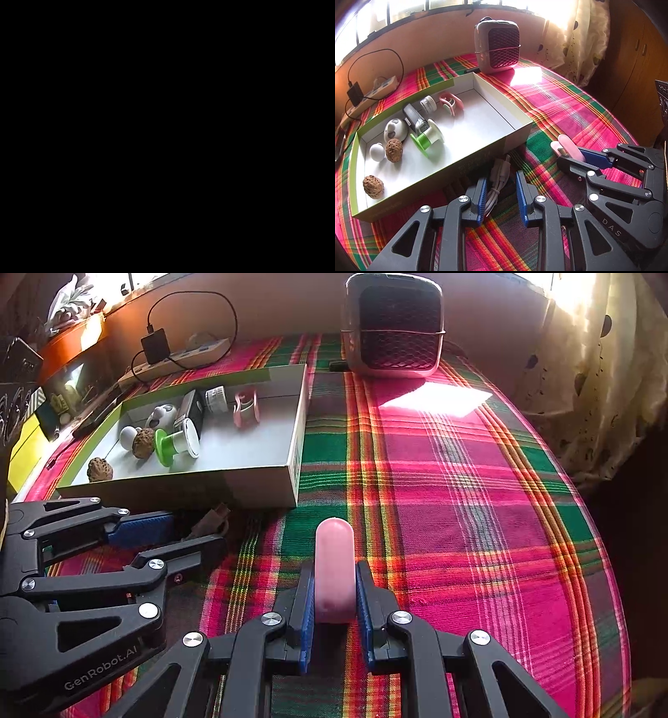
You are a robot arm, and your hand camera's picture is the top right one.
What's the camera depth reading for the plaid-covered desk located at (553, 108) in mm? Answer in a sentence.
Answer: Its depth is about 201 mm.
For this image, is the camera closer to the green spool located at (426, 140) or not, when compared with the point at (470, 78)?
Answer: yes
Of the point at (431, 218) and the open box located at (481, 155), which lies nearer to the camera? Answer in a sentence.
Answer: It's the point at (431, 218).
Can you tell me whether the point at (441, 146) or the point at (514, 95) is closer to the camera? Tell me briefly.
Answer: Closer: the point at (441, 146)
